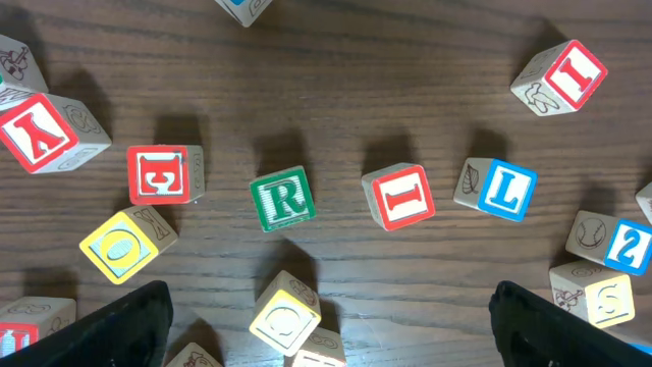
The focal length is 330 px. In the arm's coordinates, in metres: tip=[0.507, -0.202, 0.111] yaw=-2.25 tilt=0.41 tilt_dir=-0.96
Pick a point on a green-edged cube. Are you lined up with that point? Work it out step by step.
Green-edged cube: pixel (283, 202)
Going straight down, the gripper lands at: (304, 225)
Gap right in the image ≈ -0.012 m
Gap up in the image ≈ 0.018 m
Image right, in the arm's axes = (cos(yaw), sin(yaw)) = (cos(-2.25), sin(-2.25)) = (-0.628, -0.778)
Image up, in the arm's axes = (-sin(yaw), cos(yaw)) = (0.778, -0.628)
Move = gap right * image right + gap up * image up = -0.012 * (-0.628, -0.778) + 0.018 * (0.778, -0.628) = (0.022, -0.002) m
New position = tip + move = (0.507, -0.202) + (0.022, -0.002) = (0.529, -0.204) m
Distance to move = sqrt(0.022^2 + (-0.002)^2) = 0.022 m
Lined up (within 0.02 m)? 0.022 >= 0.02, so no
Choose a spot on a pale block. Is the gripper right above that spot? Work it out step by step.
Pale block: pixel (592, 289)
Going straight down, the gripper lands at: (304, 225)
Gap right in the image ≈ 0.175 m
Gap up in the image ≈ -0.036 m
Image right, in the arm's axes = (cos(yaw), sin(yaw)) = (cos(-2.25), sin(-2.25)) = (-0.628, -0.778)
Image up, in the arm's axes = (-sin(yaw), cos(yaw)) = (0.778, -0.628)
Move = gap right * image right + gap up * image up = 0.175 * (-0.628, -0.778) + (-0.036) * (0.778, -0.628) = (-0.138, -0.114) m
New position = tip + move = (0.507, -0.202) + (-0.138, -0.114) = (0.369, -0.316) m
Distance to move = sqrt((-0.138)^2 + (-0.114)^2) = 0.179 m
Lined up (within 0.02 m)? 0.179 >= 0.02, so no
